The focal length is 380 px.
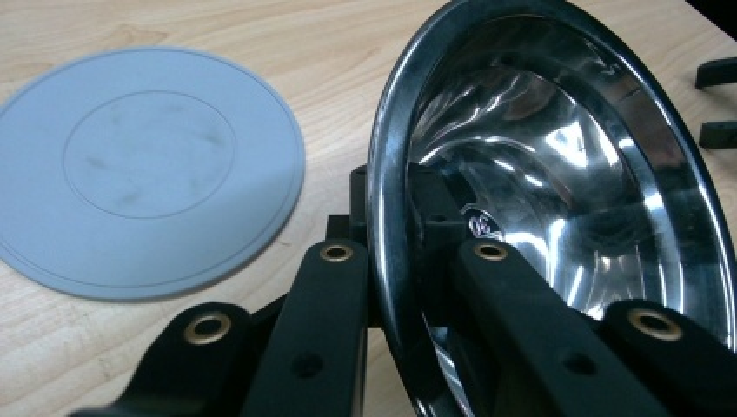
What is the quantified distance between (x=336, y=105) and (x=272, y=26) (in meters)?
0.084

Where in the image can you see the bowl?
[564, 164]

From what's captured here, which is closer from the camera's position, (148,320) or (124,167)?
(148,320)

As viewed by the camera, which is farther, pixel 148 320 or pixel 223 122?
pixel 223 122

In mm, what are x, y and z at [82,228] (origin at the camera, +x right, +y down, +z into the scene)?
(-139, 10, 181)

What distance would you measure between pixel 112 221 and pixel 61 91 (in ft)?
0.296

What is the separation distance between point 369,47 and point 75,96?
194 mm

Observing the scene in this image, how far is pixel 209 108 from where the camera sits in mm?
229

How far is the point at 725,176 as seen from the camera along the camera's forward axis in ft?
1.029

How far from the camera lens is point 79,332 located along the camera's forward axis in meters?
0.164

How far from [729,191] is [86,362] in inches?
17.57

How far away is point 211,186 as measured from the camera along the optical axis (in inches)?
8.08

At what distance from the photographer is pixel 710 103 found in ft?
1.190

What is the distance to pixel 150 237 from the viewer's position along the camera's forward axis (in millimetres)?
186

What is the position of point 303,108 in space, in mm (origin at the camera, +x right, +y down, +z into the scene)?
(-43, -66, 249)

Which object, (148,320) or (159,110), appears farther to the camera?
(159,110)

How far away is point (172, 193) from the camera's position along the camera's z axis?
0.199 m

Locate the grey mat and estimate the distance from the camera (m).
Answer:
(138, 164), 0.202 m

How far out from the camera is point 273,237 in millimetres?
202
